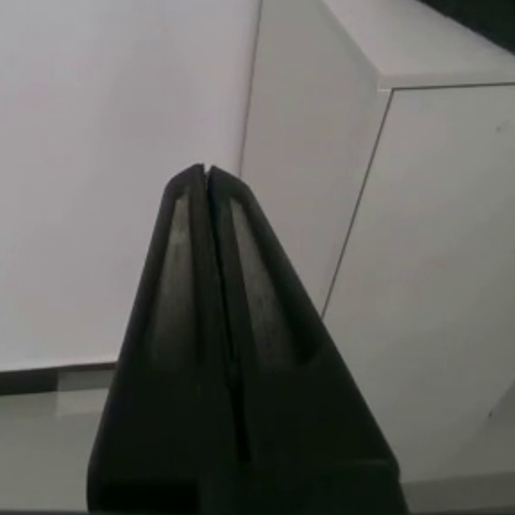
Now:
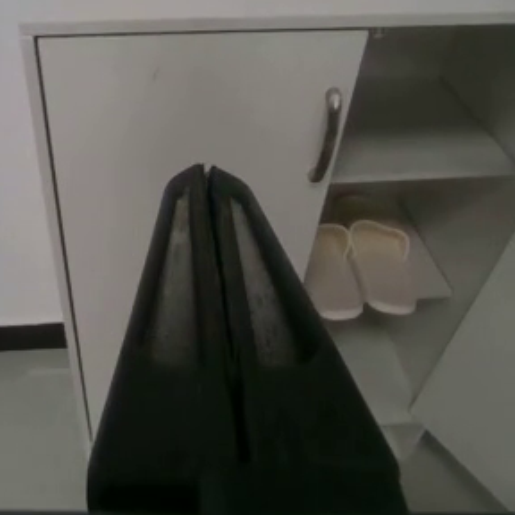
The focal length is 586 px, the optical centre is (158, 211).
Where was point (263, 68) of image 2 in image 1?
out of view
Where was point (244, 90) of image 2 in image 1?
out of view
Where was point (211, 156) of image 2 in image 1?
out of view
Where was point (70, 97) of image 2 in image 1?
[408, 153]
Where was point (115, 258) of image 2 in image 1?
[378, 317]
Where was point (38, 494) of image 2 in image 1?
out of view
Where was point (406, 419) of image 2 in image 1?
out of view
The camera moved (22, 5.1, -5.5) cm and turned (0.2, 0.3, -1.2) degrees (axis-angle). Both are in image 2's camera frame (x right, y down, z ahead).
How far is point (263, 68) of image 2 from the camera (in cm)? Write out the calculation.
Match in image 1: out of view, so can't triangulate
Depth by eye ≈ 43.0 cm
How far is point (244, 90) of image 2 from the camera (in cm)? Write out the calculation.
Match in image 1: out of view, so can't triangulate
Depth by eye ≈ 44.1 cm
